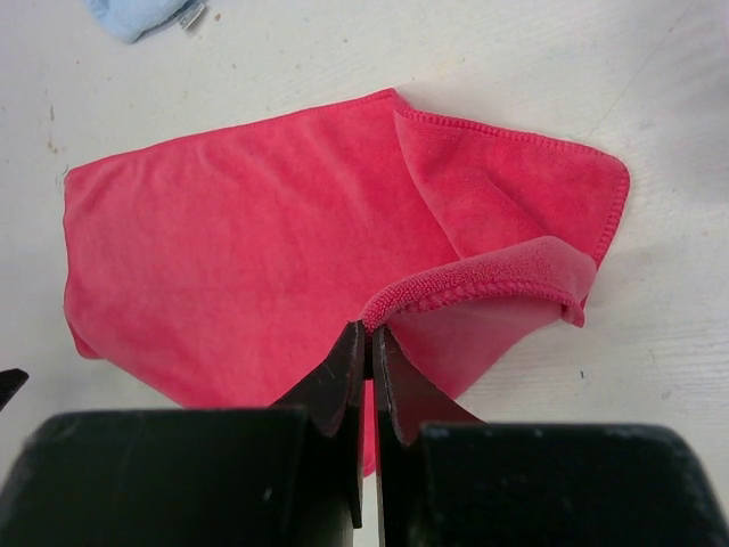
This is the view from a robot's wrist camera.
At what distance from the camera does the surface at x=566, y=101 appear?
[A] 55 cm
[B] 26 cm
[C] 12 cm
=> B
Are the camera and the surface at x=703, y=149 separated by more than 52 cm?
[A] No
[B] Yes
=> A
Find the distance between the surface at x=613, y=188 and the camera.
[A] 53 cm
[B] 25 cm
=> B
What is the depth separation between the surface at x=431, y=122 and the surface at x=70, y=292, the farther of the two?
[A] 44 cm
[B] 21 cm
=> B
